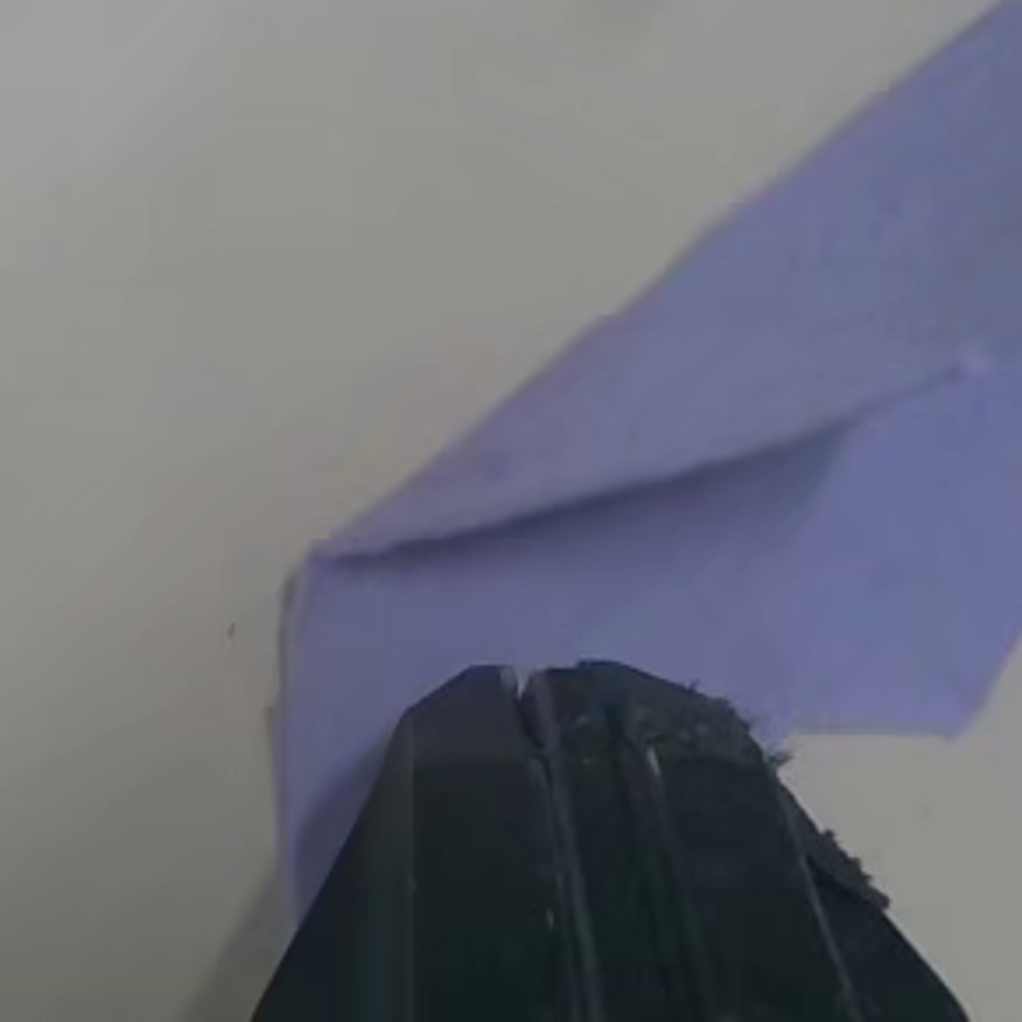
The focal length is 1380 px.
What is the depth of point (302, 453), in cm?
11.5
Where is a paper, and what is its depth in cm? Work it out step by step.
Position in the image: (803, 488)
Opposite edges: (688, 253), (1010, 650)
Apparent size = sqrt((1010 - 688)^2 + (650 - 253)^2) = 511 px
Physical size: about 4.7 cm
Distance from the camera = focal length * physical size / apparent size = 1380 * 4.7 / 511 = 12.7 cm
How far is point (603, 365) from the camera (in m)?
0.120
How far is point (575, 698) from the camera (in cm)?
8.5
